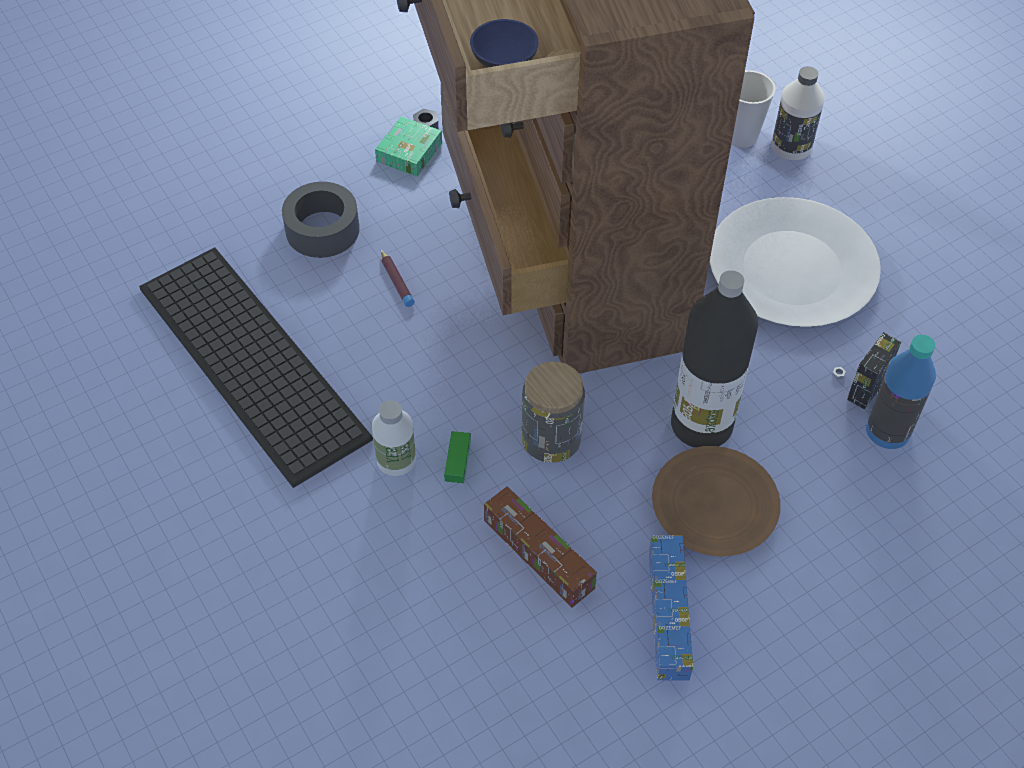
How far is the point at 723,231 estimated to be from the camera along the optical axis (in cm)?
211.1

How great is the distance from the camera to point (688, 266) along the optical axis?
1839 millimetres

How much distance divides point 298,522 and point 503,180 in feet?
1.911

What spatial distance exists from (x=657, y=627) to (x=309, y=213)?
879 millimetres

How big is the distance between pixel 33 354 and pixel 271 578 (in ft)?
1.728

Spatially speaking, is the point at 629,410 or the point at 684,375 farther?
the point at 629,410

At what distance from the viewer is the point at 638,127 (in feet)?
5.254

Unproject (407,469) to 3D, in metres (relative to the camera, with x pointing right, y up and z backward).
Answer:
(-0.142, -0.117, -1.870)

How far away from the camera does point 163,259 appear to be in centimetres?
209.7

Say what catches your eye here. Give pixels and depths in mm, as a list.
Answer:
- plate (716, 500): 1847 mm

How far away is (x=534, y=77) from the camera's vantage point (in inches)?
60.42

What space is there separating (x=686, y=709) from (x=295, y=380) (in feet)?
2.332

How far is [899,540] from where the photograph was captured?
181.7 cm

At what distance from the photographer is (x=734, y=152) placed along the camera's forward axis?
2237 mm

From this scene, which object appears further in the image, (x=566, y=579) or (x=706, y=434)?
(x=706, y=434)

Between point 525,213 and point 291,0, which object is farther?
point 291,0

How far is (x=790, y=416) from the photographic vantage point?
6.340ft

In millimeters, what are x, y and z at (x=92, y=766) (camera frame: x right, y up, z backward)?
(-499, -455, -1632)
